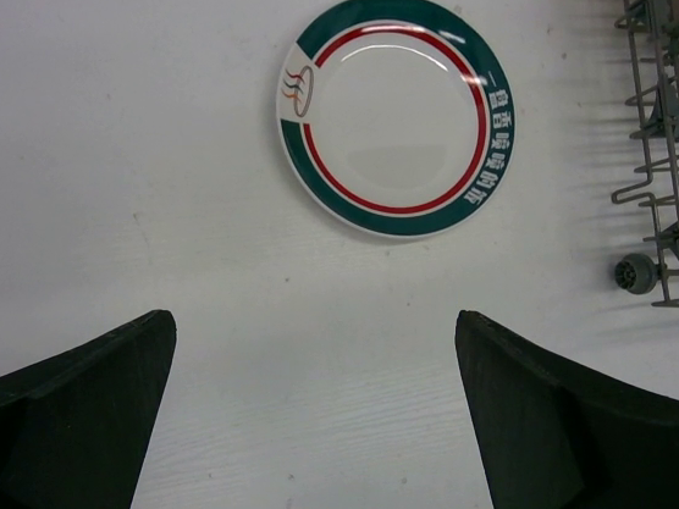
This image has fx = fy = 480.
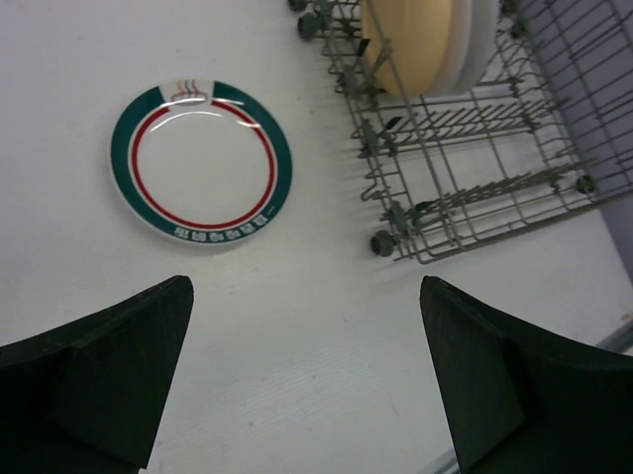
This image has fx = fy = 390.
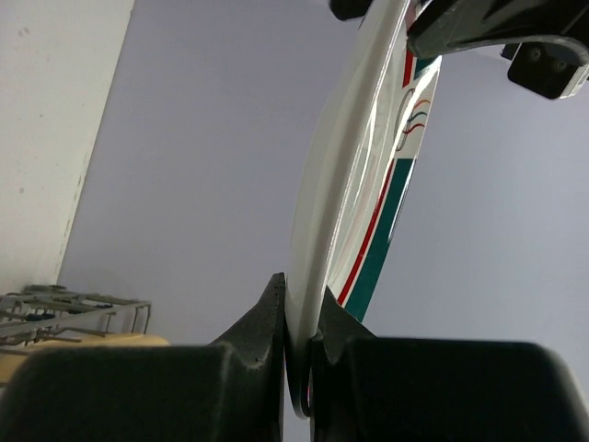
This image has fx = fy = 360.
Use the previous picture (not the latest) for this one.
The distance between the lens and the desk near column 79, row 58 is 44 centimetres.
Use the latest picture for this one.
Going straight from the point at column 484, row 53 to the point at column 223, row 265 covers 69 centimetres.
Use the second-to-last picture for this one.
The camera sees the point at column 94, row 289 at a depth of 39 centimetres.
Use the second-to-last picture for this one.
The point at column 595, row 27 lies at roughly 68 centimetres from the camera.
